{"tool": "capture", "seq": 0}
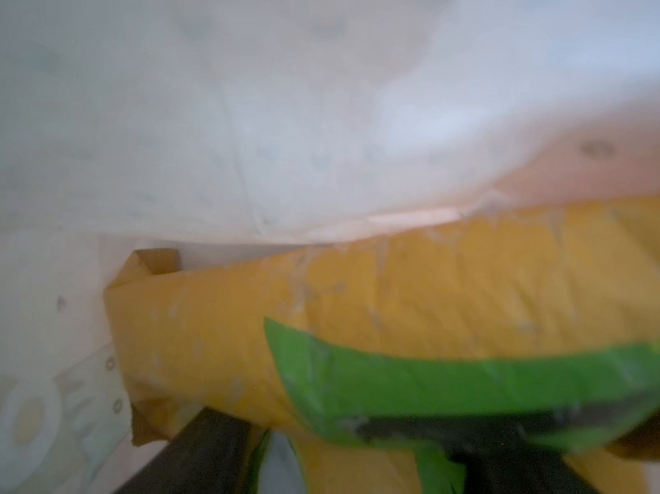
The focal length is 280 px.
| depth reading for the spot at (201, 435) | 2.8 in |
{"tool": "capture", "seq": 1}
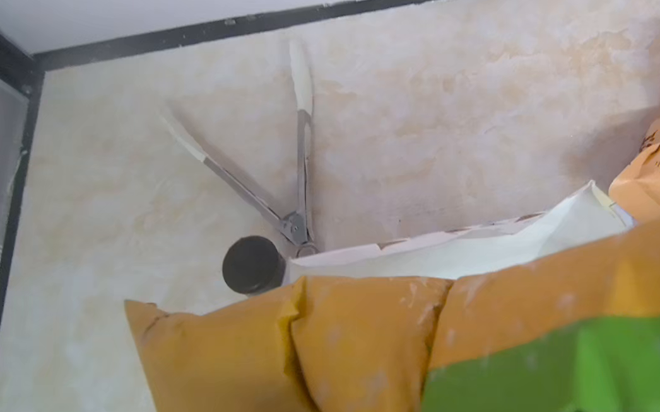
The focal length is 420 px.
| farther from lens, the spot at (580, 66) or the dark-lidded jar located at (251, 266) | the spot at (580, 66) |
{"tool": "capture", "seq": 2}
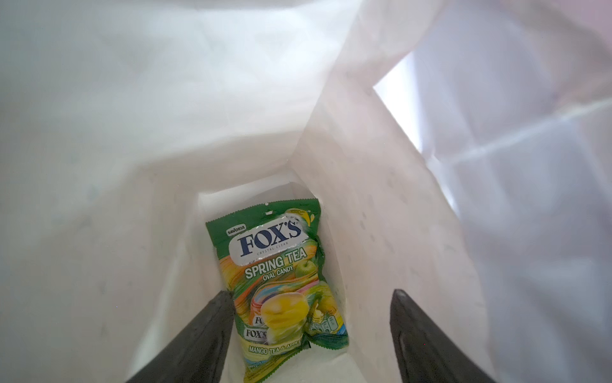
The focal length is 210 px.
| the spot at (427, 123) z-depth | 2.9 in |
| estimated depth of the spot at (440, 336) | 2.6 in |
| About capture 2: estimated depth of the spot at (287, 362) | 9.2 in |
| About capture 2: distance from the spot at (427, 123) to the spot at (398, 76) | 0.7 in |
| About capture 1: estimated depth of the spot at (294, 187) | 18.3 in |
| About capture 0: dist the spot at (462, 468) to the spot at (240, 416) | 2.3 in |
